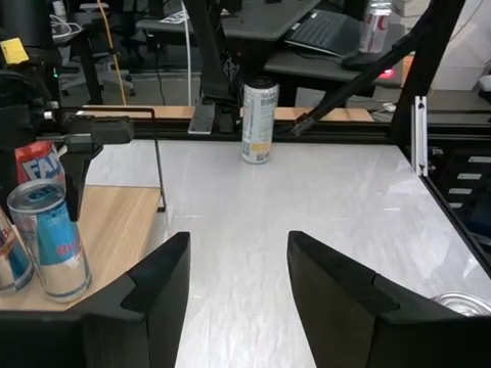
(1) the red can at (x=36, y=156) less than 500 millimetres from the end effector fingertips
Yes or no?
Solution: Yes
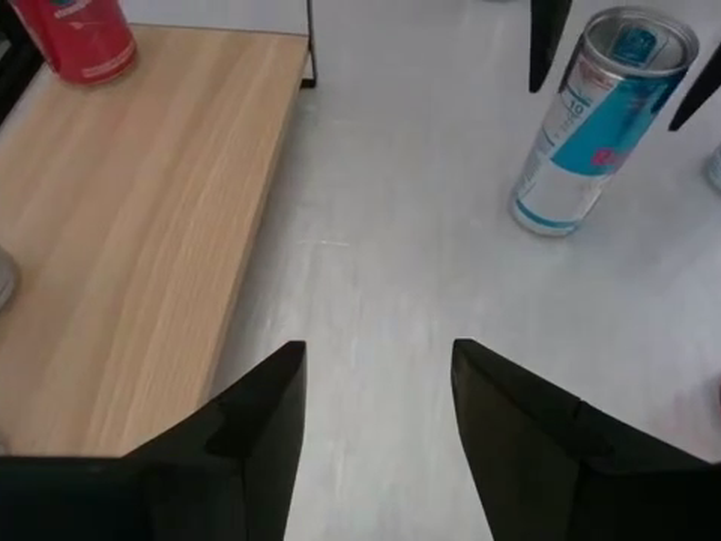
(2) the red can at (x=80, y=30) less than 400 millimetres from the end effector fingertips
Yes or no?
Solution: Yes
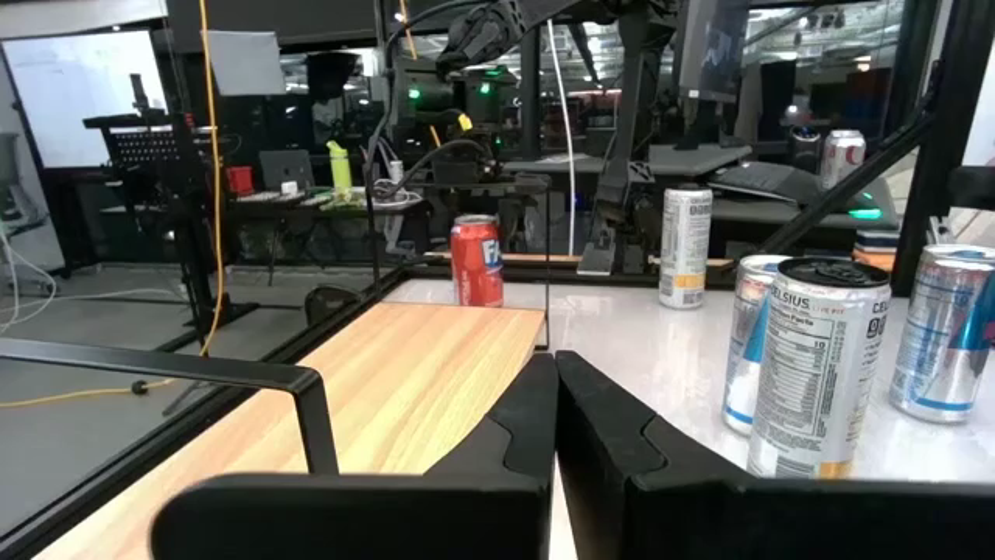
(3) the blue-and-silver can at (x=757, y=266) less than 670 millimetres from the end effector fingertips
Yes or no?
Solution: Yes
